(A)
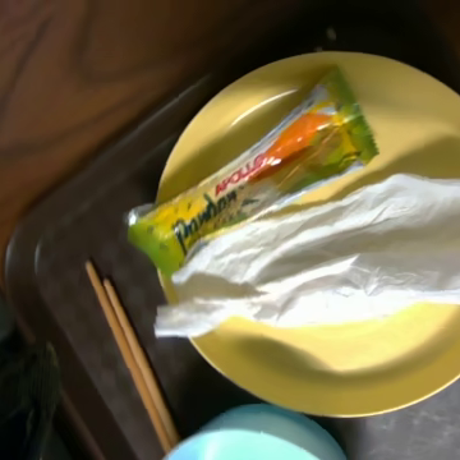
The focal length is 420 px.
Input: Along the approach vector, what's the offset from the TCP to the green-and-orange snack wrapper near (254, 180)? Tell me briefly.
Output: About 138 mm.
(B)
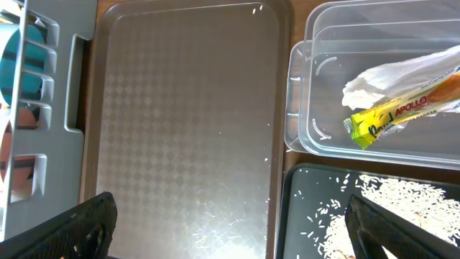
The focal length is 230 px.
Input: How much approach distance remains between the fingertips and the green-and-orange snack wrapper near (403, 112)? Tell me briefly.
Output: Approx. 148 mm.
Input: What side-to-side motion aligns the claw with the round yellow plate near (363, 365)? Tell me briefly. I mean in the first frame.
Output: Roughly 59 mm to the right.
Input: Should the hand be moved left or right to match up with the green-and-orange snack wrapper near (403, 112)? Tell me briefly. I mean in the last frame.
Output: The green-and-orange snack wrapper near (403, 112)? right.
